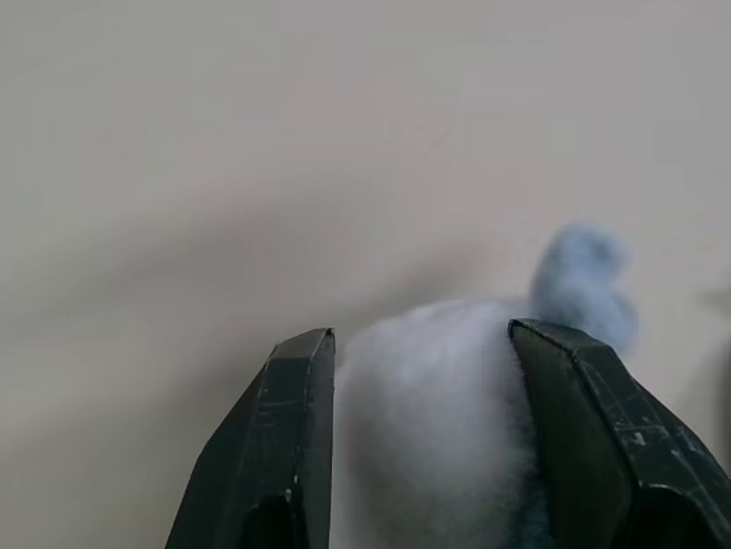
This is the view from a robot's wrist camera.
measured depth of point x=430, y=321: 104 millimeters.
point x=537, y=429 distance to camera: 84 millimeters.
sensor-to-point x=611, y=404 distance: 68 millimeters.
